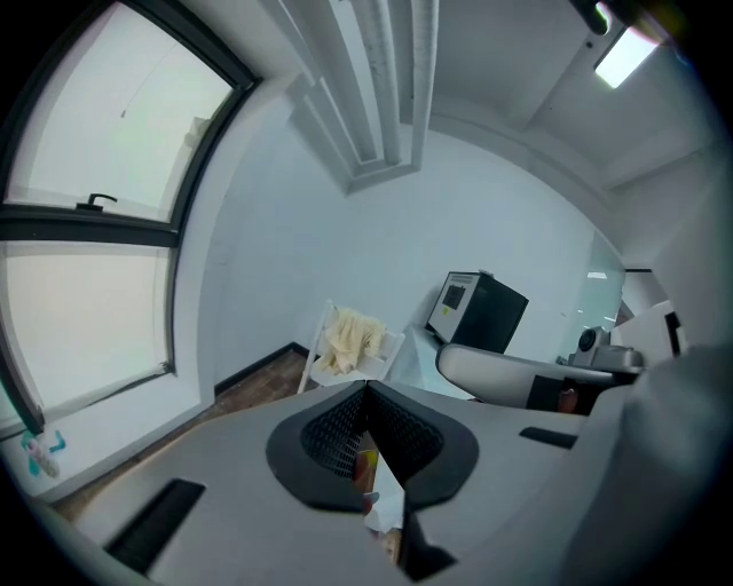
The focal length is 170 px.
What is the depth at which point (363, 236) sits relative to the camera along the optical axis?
1.43 m

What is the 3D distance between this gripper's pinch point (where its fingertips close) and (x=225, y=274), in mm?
834

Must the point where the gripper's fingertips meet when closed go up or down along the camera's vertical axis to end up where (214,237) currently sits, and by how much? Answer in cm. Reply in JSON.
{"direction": "up", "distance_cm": 27.7}

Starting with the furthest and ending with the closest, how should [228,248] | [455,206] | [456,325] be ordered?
1. [455,206]
2. [456,325]
3. [228,248]

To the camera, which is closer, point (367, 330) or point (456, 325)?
point (367, 330)

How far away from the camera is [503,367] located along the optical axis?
6.3 cm

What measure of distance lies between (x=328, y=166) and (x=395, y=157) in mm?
642

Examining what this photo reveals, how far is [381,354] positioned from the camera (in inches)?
26.75

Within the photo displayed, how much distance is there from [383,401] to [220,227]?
792 mm

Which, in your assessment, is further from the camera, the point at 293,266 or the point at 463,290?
the point at 293,266

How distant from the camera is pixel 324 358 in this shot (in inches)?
26.79

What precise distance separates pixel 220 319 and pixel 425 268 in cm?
141.3

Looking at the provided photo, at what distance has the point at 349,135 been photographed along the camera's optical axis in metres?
1.05

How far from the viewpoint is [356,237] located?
1436 mm

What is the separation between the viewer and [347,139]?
1.05 meters

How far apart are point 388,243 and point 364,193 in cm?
50.5

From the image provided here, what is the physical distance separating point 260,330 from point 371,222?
1.21m

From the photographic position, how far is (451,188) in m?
1.25

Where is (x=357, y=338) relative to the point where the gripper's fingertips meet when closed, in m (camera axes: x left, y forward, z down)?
(0.036, 0.534, 0.111)

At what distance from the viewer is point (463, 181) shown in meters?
1.22

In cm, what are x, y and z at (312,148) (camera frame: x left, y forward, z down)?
(31.1, 80.8, -86.2)

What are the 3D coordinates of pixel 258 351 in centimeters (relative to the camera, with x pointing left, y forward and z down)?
(79.5, 113.4, 42.5)

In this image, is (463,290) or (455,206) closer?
(463,290)

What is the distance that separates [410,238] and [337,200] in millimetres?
688

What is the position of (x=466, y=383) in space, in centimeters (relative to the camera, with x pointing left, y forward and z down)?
(-5.0, 7.3, 4.4)

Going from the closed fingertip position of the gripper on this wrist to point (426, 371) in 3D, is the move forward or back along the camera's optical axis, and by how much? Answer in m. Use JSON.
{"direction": "forward", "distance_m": 0.533}

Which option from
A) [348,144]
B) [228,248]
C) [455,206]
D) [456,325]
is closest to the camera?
[228,248]
